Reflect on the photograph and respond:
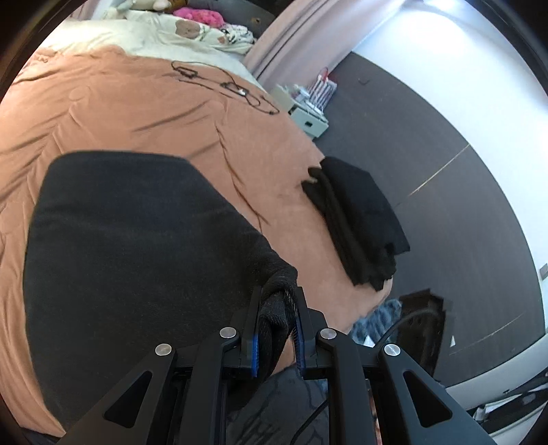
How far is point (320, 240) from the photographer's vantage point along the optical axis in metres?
0.432

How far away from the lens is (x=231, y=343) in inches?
2.88

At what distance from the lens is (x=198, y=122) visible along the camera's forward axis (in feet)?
1.313

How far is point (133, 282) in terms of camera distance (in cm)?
15.6

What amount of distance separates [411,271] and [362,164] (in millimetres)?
764

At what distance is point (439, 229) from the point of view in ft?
3.149

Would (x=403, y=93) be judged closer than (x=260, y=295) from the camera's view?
No

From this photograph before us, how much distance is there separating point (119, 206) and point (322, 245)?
0.365 meters

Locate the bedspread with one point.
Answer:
[103,113]

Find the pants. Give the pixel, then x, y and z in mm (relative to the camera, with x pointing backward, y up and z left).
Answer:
[130, 246], at (-170, -11, 142)

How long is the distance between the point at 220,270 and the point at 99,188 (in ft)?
0.577

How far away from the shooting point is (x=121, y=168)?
8.11 inches

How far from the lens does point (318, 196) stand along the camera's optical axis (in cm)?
46.8

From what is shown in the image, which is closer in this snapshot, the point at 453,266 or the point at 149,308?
the point at 149,308

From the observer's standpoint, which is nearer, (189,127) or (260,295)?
(260,295)

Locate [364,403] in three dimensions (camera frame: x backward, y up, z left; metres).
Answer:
(-0.041, -0.047, -0.025)

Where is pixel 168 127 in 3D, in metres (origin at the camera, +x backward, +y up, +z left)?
(-0.341, 0.215, 0.213)

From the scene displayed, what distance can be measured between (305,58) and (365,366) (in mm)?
1747

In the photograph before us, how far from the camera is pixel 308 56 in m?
1.128
